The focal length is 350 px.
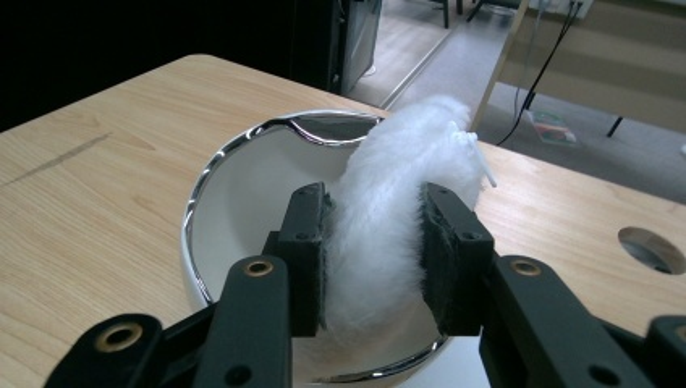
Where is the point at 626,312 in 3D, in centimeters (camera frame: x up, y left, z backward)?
(-8.2, -19.5, -23.9)

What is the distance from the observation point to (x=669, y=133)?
1.846m

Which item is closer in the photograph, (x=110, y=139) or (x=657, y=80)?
(x=110, y=139)

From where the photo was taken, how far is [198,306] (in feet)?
0.416

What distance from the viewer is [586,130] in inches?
70.17

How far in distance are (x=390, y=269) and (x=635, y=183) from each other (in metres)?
1.862

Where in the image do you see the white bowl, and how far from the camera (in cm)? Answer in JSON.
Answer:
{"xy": [235, 186], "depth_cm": 17.4}

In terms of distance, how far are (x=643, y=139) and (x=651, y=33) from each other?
96.8cm

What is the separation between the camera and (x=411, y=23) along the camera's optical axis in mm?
2773

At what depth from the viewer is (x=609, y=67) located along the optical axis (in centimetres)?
112.7

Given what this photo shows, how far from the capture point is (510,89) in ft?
6.621

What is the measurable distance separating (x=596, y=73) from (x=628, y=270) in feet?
3.831

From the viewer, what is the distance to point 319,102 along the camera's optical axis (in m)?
0.409

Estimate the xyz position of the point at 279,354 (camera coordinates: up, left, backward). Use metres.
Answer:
(-0.023, 0.009, -0.050)

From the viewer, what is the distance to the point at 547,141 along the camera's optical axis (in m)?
1.655

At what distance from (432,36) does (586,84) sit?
64.78 inches

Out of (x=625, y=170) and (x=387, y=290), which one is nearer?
(x=387, y=290)

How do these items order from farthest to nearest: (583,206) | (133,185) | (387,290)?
(583,206) > (133,185) > (387,290)
